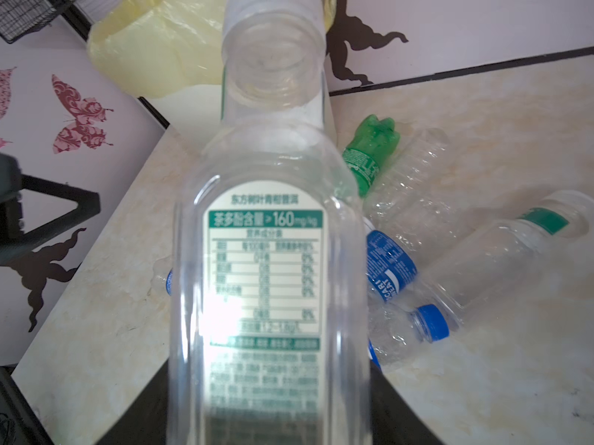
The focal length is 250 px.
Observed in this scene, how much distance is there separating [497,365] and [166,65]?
0.404 m

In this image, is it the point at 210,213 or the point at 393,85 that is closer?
the point at 210,213

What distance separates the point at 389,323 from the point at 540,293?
0.146 meters

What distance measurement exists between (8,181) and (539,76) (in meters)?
0.569

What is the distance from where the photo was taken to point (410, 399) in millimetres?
267

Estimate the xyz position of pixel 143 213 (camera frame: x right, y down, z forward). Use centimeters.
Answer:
(-37.8, -2.1, 57.3)

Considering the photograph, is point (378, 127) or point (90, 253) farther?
point (90, 253)

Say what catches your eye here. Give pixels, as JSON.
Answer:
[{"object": "clear bottle", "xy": [267, 270]}]

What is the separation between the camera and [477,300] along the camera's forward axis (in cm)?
24.0

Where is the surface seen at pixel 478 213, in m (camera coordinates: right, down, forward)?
(0.213, -0.011, 0.327)

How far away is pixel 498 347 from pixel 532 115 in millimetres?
285

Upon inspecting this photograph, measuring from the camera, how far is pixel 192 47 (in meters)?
0.202

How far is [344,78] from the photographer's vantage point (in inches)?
20.98

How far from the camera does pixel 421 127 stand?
413 mm

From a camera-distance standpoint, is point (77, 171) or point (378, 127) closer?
point (378, 127)

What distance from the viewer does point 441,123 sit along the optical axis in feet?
1.322

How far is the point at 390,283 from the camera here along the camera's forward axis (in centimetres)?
27.1

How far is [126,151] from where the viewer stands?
69.5 centimetres
